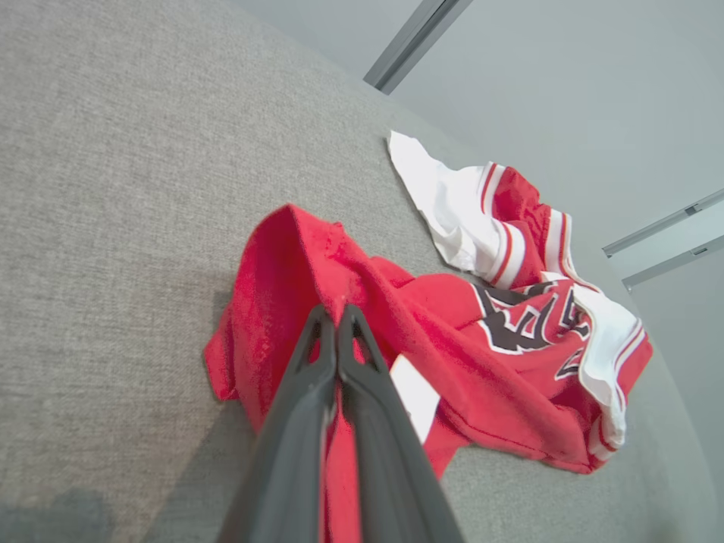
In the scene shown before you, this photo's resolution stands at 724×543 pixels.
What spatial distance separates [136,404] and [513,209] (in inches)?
11.68

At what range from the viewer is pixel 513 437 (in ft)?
0.63

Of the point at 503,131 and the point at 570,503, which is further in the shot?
the point at 503,131

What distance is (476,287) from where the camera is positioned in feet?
0.66

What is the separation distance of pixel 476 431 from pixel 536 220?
201 millimetres

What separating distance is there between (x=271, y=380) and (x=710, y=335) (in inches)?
48.02

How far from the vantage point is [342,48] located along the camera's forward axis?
563 millimetres

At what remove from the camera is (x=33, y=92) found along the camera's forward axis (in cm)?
12.8

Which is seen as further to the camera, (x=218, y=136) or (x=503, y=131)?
(x=503, y=131)

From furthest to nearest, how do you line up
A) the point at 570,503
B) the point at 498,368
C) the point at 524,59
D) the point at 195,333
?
1. the point at 524,59
2. the point at 570,503
3. the point at 498,368
4. the point at 195,333

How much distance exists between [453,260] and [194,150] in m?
0.17

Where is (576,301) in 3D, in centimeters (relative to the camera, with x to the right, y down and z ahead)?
(13.6, 1.9, 24.3)

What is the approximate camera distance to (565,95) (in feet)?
2.28

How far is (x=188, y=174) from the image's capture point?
156mm

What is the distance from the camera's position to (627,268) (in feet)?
3.69

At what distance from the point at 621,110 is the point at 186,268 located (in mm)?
892

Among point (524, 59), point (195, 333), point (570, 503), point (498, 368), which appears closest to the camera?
point (195, 333)

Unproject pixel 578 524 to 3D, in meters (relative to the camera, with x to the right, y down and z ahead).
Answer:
(0.135, 0.159, 0.238)

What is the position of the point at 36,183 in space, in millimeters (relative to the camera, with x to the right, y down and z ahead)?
(-110, -30, 116)

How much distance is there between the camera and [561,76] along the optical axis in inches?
25.97

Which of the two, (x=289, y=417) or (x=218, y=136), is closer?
(x=289, y=417)

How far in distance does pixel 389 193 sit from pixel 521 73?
0.56 m

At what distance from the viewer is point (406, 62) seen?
60.9 cm
